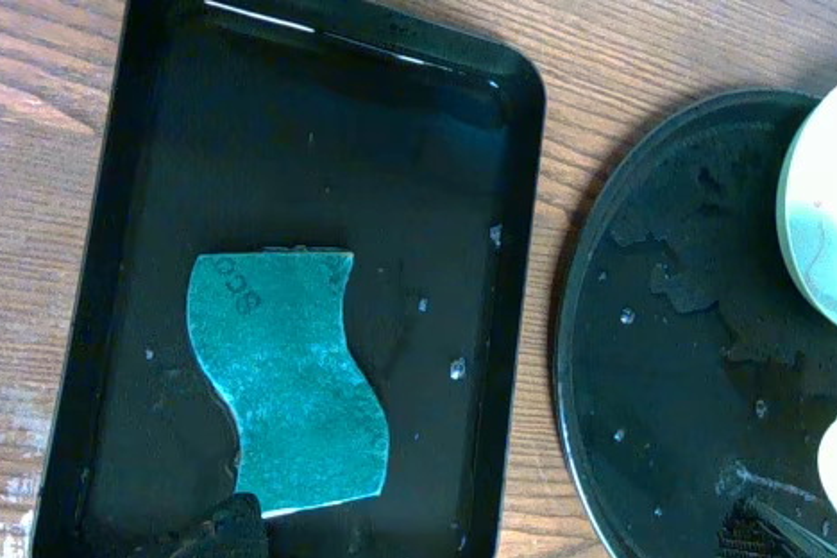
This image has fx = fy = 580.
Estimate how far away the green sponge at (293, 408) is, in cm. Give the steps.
Actual size ≈ 12.5 cm
Edges: (261, 253), (314, 507)
Size in the image = √((314 − 261)² + (507 − 253)²) = 259 px
Depth = focal length × actual size ÷ size in the image = 580 × 12.5 ÷ 259 = 28.0 cm
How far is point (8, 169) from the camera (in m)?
0.246
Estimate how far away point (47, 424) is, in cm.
24.8
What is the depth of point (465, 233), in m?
0.315
